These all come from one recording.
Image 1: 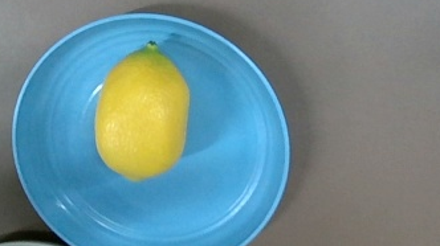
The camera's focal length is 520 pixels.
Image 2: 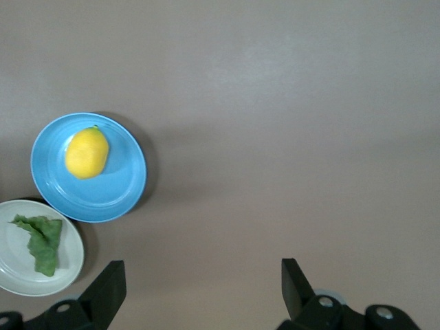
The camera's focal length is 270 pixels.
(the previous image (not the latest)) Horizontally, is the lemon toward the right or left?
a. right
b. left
b.
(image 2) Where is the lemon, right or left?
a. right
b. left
b.
